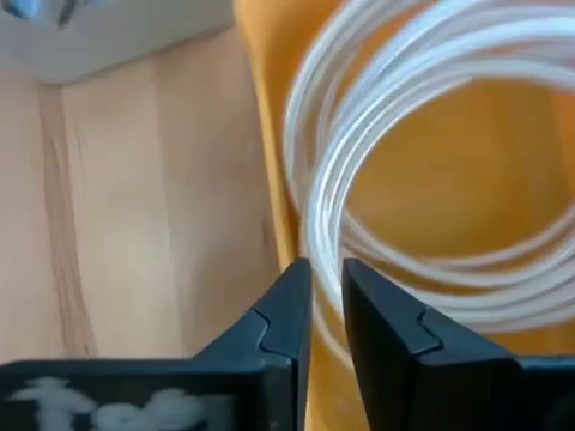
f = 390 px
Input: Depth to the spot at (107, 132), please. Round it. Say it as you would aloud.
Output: Nineteen centimetres.
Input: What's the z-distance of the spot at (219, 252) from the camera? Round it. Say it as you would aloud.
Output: Nineteen centimetres.
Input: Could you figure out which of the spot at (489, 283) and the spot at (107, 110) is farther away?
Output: The spot at (107, 110).
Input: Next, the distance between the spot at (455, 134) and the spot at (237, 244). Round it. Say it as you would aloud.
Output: Eleven centimetres.
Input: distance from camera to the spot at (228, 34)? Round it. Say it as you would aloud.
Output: Nineteen centimetres.
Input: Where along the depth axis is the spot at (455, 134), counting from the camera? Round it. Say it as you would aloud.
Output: Seventeen centimetres.
